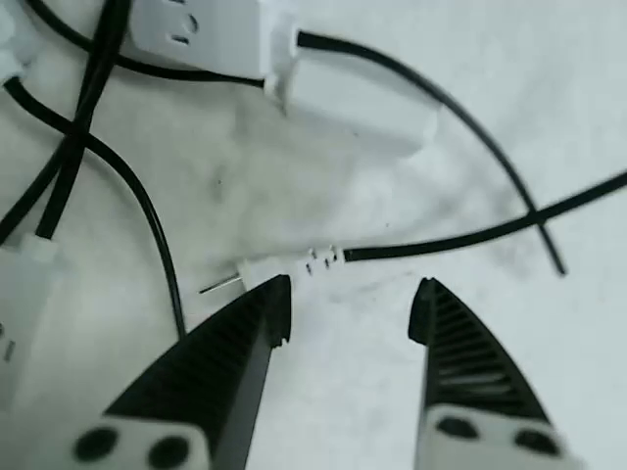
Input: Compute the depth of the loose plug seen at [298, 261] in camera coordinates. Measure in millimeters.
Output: 165 mm
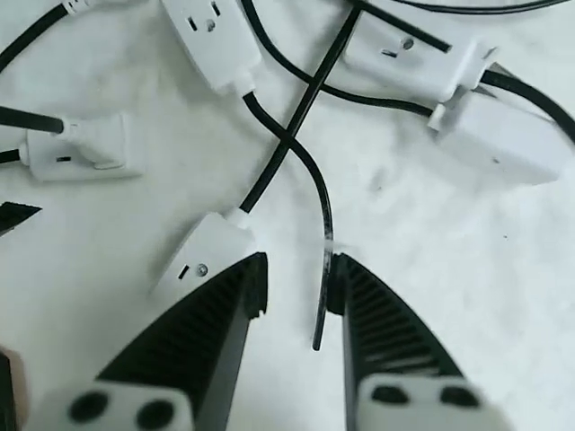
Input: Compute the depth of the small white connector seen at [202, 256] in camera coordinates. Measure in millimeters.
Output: 179 mm
